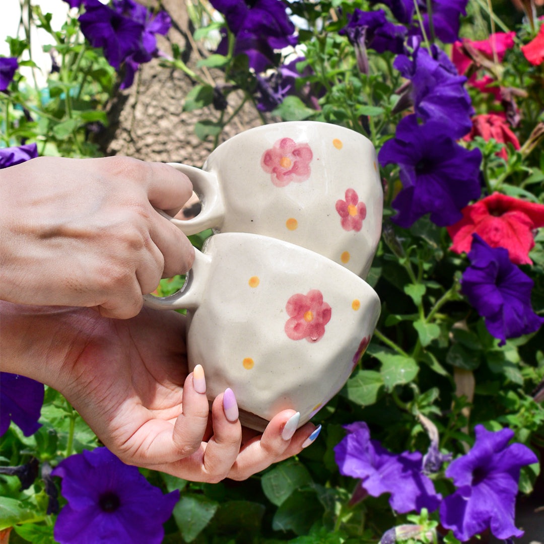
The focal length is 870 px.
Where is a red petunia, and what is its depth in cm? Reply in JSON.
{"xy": [493, 131], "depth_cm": 67.9}
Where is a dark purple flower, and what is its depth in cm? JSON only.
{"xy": [431, 172], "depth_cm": 55.4}
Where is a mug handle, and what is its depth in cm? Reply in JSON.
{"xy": [206, 201], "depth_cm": 41.0}
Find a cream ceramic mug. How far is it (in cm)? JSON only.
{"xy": [272, 324], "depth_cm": 38.5}
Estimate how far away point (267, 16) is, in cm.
58.6
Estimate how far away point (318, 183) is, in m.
0.395
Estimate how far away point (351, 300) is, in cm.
39.2
